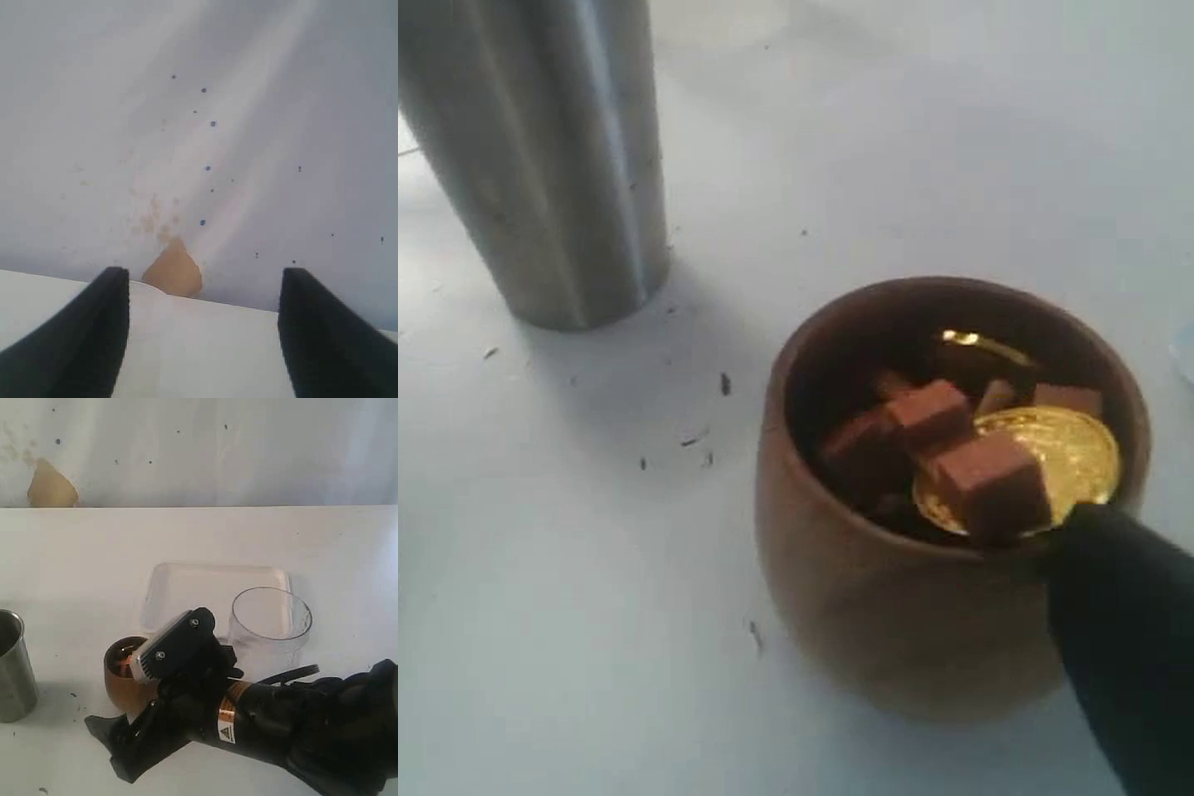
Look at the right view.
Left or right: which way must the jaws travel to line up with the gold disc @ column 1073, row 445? right
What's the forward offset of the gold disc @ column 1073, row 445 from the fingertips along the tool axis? approx. 21 millimetres
